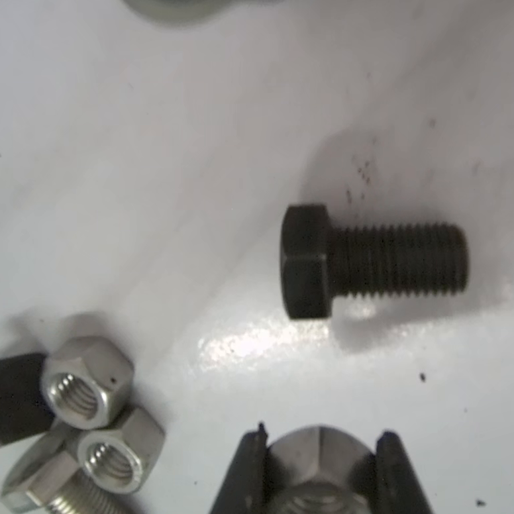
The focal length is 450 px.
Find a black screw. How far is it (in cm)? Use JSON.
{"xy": [386, 260], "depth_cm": 9.4}
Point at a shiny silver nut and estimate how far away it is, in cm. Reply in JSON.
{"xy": [320, 467], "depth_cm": 8.0}
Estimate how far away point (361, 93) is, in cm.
10.0
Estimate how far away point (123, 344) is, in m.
0.141
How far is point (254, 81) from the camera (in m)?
0.104
